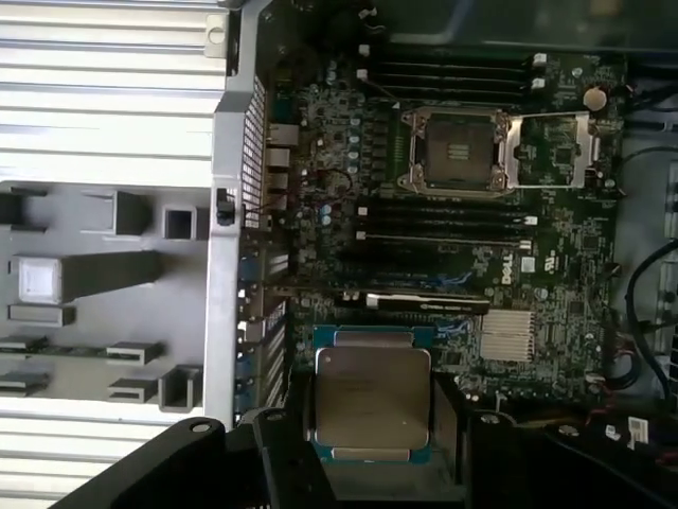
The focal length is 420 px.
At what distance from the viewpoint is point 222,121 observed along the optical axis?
220 mm

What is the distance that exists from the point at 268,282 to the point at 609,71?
0.345 meters

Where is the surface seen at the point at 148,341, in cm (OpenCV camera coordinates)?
(-18.3, 7.9, 39.8)

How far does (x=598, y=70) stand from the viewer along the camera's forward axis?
36.2 centimetres

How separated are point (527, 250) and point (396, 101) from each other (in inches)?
6.88

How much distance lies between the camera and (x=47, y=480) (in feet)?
1.367

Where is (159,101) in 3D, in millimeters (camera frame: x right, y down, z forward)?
(-170, -149, 392)

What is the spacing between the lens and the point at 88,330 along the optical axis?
1.308 ft

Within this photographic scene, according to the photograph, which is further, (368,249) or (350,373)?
(368,249)

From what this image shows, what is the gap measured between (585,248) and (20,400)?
0.559m

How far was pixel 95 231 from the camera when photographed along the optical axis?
0.390 metres

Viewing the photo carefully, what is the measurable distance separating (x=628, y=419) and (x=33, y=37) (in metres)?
0.629

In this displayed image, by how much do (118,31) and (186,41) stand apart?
0.067 m

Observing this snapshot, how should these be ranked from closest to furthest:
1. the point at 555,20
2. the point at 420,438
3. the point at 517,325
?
the point at 420,438 → the point at 555,20 → the point at 517,325

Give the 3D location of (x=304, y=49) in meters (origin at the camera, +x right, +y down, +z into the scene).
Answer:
(-0.031, -0.185, 0.366)

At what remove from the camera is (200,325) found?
0.396 m

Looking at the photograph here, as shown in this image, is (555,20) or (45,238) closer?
(555,20)

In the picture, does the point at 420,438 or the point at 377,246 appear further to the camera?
the point at 377,246

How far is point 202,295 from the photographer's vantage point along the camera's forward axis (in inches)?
15.55

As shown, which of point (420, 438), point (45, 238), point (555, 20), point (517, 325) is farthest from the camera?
point (45, 238)

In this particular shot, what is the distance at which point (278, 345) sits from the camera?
33.7 centimetres

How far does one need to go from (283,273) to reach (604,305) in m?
0.286

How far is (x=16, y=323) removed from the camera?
1.306 ft
